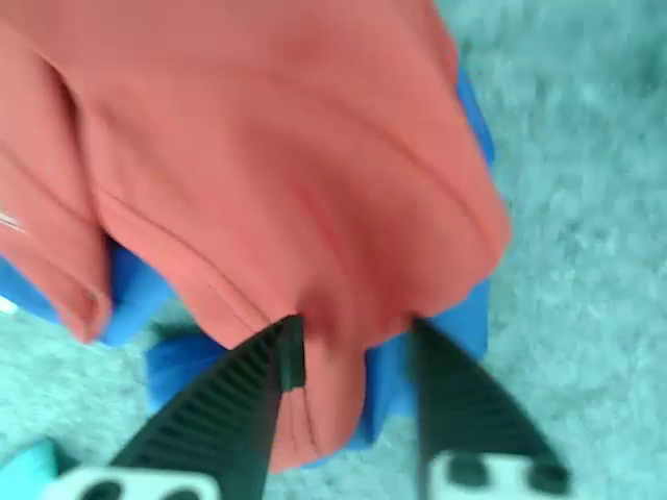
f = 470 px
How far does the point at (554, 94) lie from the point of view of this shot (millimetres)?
157 millimetres or so.
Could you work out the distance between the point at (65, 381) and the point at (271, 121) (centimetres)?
That's roughly 16.3 centimetres.
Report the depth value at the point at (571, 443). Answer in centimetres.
22.9 centimetres.
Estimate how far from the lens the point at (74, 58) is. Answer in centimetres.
14.2 centimetres or so.
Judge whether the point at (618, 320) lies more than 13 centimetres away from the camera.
Yes
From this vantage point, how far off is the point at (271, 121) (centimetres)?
It's roughly 14.2 centimetres from the lens.
